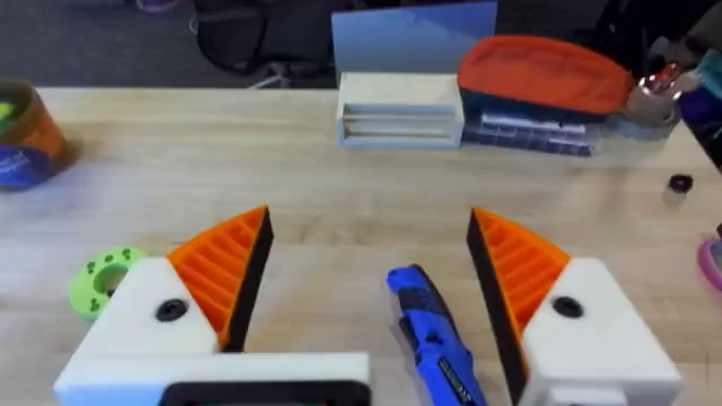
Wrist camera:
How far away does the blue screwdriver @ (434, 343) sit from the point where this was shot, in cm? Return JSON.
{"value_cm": 40.1}
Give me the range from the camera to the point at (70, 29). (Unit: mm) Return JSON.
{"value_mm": 2591}
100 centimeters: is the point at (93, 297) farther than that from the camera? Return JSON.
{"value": false}
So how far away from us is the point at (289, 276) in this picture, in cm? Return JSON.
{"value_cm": 48.9}
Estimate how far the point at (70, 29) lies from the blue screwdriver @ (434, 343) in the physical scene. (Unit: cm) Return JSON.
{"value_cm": 315.1}
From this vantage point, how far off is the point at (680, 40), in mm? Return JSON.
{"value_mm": 1984}
